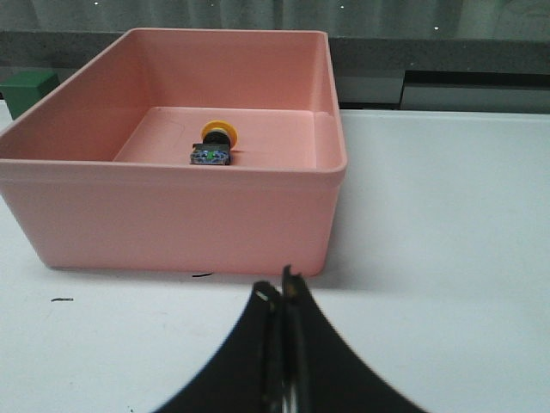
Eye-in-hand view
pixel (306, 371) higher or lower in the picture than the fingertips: lower
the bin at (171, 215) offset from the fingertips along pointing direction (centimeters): 16
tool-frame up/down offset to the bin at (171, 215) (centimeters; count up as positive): -4
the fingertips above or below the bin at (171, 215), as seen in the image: below
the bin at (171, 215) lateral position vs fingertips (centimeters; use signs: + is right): -7
